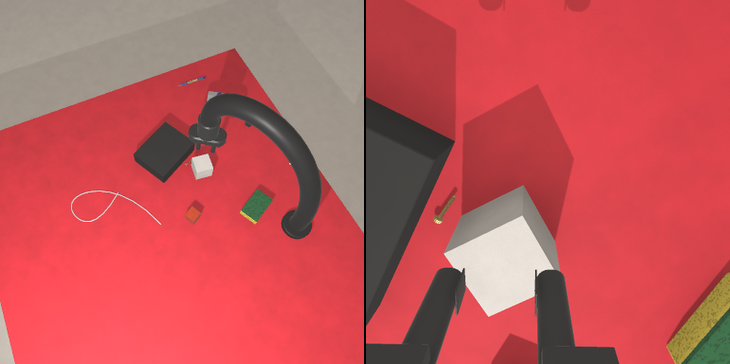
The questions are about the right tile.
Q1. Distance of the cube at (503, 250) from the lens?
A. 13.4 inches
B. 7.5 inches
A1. B

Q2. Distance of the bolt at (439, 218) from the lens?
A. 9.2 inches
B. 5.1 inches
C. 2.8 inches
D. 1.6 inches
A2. A

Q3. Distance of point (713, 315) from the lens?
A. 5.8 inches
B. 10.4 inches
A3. B

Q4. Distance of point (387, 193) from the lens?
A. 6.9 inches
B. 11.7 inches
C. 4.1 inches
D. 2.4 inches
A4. A

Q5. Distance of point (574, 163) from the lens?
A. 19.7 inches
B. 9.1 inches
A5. B

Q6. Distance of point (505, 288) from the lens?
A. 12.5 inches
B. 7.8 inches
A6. B

